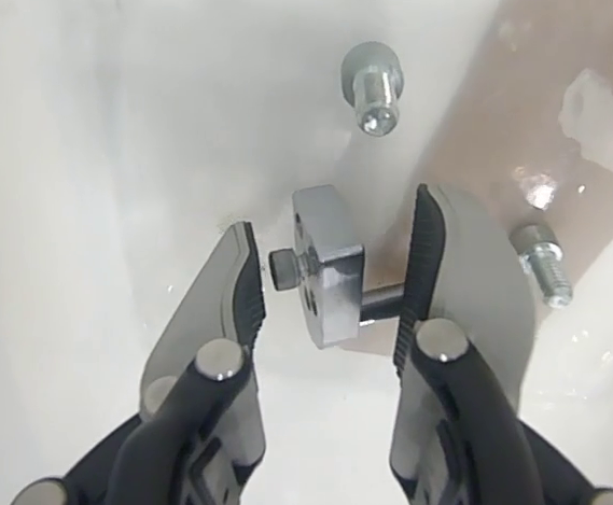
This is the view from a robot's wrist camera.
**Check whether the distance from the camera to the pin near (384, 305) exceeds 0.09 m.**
yes

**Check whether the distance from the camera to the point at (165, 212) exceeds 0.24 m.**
no

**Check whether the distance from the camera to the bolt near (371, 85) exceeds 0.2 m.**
no

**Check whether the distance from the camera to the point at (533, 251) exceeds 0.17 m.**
no

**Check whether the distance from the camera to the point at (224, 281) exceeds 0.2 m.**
no

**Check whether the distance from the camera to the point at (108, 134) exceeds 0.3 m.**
no

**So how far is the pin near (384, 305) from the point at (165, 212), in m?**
Looks like 0.061 m.

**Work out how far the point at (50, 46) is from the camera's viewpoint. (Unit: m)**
Around 0.103 m.

